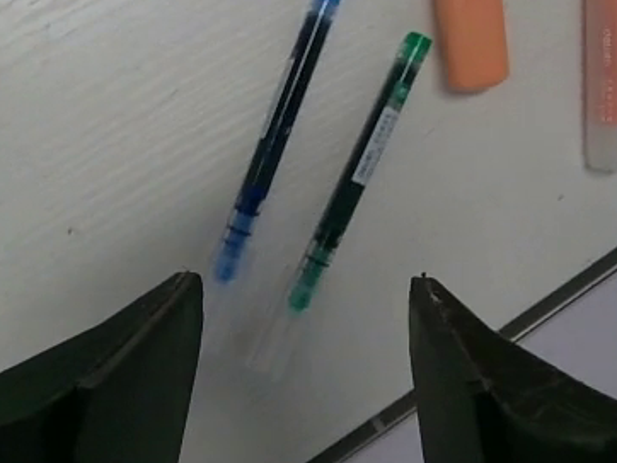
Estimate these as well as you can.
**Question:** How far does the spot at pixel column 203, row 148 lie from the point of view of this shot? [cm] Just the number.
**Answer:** 23.9

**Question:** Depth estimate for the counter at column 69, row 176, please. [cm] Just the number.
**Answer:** 23.1

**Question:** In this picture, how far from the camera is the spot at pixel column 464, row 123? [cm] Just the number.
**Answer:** 26.0

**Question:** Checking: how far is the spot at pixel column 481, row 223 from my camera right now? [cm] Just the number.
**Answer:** 27.2

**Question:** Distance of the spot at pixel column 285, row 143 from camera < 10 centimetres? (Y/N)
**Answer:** N

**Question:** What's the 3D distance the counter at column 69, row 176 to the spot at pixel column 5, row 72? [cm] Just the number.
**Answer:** 3.9

